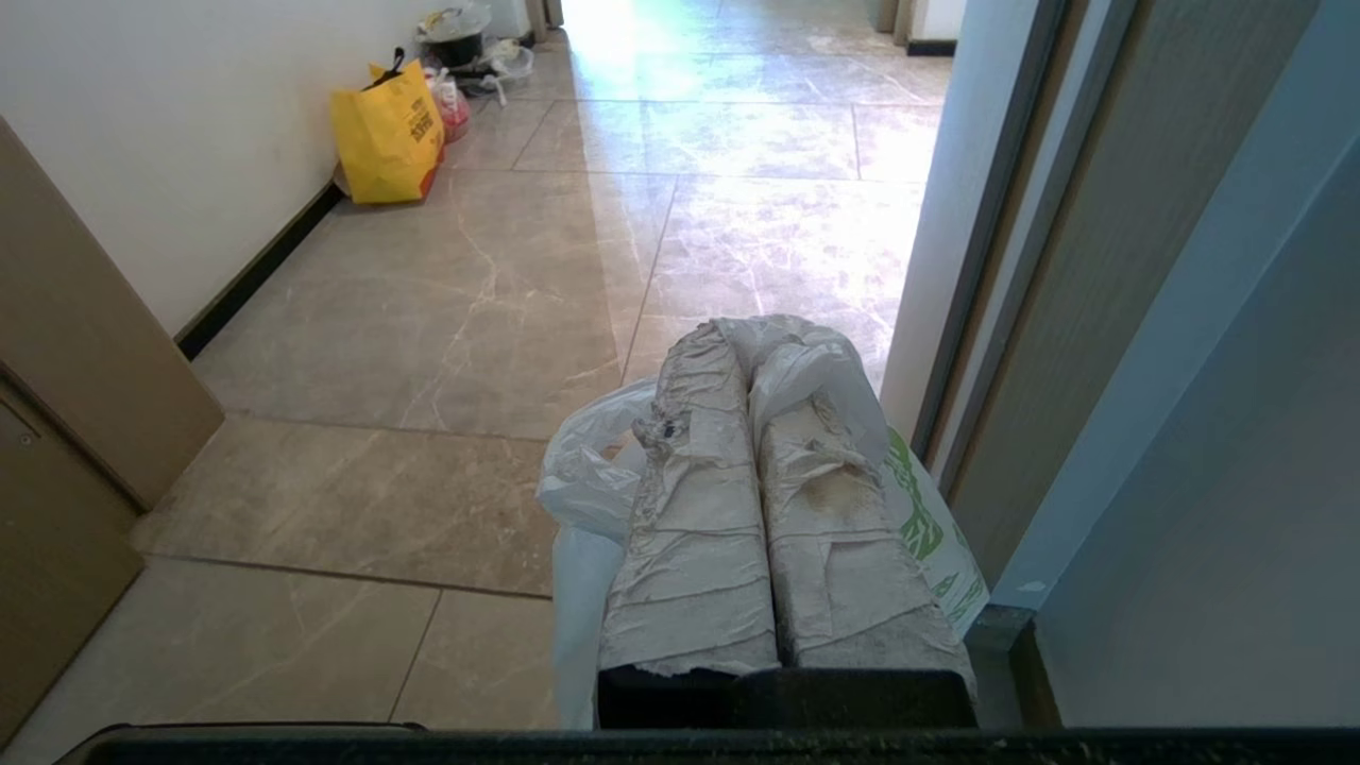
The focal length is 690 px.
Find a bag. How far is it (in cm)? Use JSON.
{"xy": [385, 118], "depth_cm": 142.7}
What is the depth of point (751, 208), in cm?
150.3
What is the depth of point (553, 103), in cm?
192.8
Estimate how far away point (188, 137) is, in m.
1.185
